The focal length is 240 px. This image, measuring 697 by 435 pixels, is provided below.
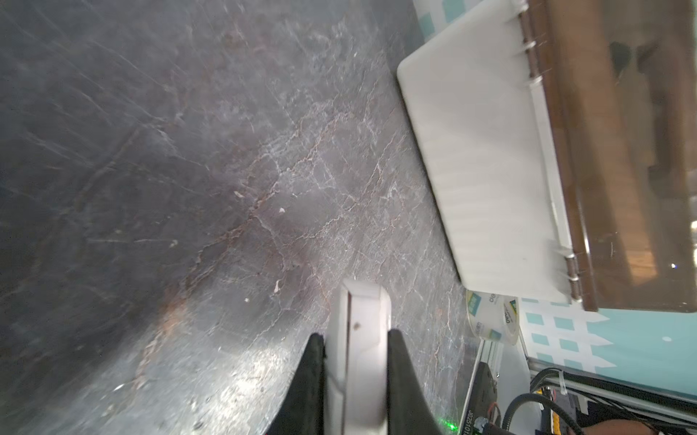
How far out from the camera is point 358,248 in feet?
0.718

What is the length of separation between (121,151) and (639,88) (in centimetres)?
36.4

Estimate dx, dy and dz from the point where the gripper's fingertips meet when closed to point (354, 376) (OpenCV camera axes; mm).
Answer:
(1, -7, -27)

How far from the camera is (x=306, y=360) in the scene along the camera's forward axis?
3.07 inches

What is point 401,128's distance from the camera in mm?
298

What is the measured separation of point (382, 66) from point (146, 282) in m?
0.286

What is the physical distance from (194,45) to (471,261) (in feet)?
1.175

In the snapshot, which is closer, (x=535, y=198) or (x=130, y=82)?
(x=130, y=82)

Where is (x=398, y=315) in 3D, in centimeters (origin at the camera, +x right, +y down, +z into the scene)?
(4.7, 9.9, 24.8)

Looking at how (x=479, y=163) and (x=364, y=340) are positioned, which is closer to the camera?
(x=364, y=340)

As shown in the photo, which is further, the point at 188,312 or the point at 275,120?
the point at 275,120

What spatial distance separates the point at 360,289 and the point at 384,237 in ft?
0.563

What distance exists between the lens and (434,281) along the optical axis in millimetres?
312

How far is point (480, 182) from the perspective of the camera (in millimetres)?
288

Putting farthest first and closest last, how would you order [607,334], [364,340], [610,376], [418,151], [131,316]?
[610,376] > [607,334] > [418,151] > [131,316] > [364,340]

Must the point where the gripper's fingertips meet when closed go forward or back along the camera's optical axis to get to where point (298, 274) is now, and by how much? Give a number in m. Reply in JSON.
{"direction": "forward", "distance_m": 0.077}

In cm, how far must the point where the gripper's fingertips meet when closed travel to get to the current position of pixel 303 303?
8.5

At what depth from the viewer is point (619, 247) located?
0.239 meters

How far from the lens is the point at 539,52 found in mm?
209

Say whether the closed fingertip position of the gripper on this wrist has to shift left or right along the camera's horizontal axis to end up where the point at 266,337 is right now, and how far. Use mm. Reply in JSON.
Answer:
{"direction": "left", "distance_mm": 53}

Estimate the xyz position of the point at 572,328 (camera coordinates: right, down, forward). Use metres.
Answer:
(0.457, 0.229, 0.505)

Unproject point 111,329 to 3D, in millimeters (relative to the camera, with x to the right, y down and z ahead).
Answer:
(-103, 47, 104)

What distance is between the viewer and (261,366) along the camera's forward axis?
0.478 feet

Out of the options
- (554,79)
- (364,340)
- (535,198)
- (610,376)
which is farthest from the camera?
(610,376)

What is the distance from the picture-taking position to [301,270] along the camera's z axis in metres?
0.174

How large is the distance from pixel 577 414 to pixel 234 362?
75.4 cm

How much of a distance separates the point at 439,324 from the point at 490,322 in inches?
4.52
